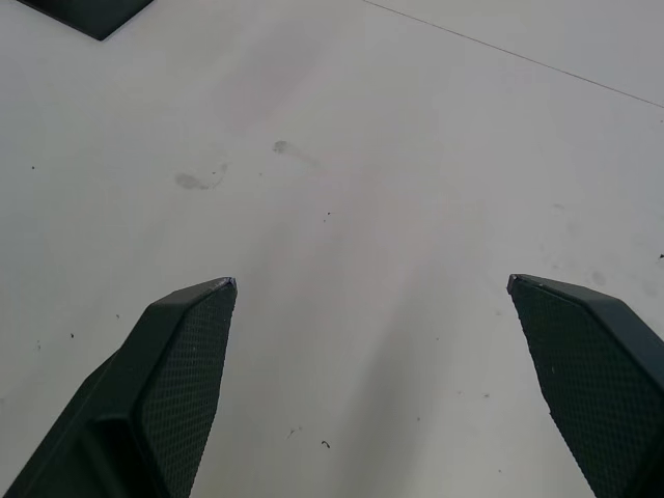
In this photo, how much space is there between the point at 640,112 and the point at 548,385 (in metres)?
0.263

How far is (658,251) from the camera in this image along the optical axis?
0.693 ft

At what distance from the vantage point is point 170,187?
0.207 metres

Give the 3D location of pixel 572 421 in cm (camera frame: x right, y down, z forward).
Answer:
(4.5, 3.3, 7.6)

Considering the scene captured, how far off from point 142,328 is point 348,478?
4.47 inches

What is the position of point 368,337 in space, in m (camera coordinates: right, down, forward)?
(0.016, 0.039, 0.176)

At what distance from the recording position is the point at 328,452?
0.497ft

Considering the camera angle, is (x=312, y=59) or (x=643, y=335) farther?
(x=312, y=59)

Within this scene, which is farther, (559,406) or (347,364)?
(347,364)

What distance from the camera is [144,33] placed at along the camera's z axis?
0.262m

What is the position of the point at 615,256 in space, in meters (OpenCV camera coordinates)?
(0.147, 0.005, 0.208)

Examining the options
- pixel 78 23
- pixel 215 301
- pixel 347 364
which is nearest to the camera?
pixel 215 301

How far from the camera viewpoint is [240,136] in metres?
0.226

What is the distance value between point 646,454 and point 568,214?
0.603ft

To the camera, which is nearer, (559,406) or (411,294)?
(559,406)

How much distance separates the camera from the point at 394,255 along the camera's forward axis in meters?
0.196

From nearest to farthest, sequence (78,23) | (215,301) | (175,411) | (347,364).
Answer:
(175,411)
(215,301)
(347,364)
(78,23)

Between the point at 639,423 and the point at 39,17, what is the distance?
0.357 metres

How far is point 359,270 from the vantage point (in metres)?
0.191

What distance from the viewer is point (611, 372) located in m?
0.065

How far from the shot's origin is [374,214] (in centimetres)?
20.7

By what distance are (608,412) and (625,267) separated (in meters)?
0.175

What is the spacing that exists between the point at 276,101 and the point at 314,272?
0.373 feet
